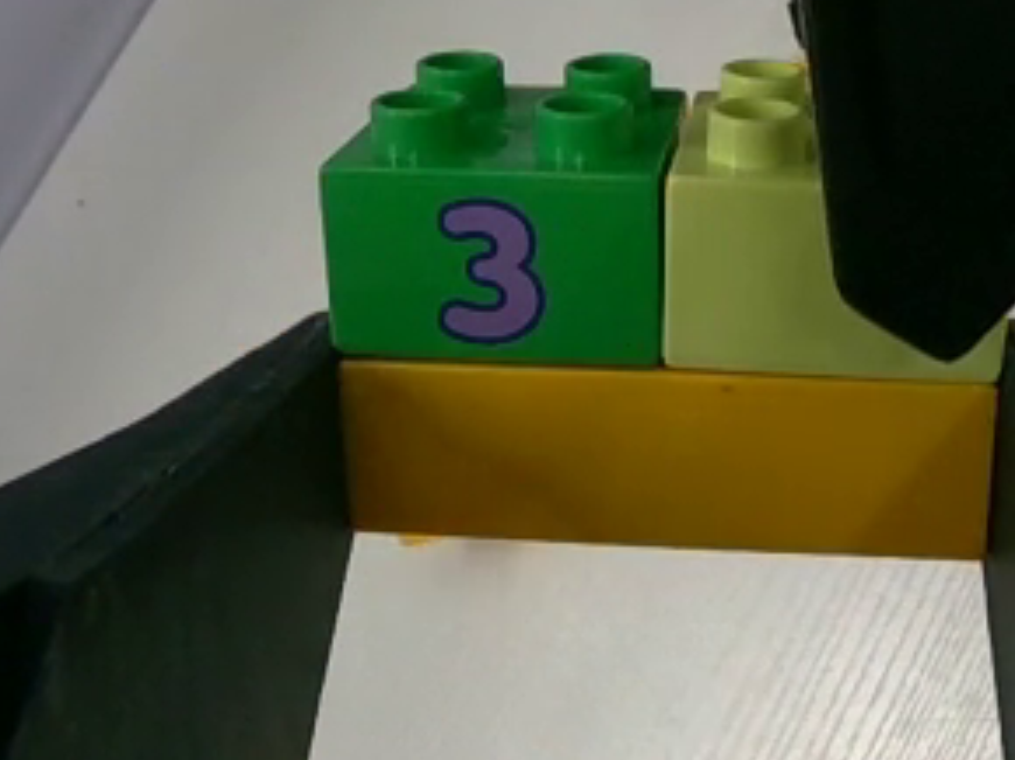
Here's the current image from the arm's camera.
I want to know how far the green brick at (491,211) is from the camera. 4.9 inches or so.
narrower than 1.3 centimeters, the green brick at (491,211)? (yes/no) No.
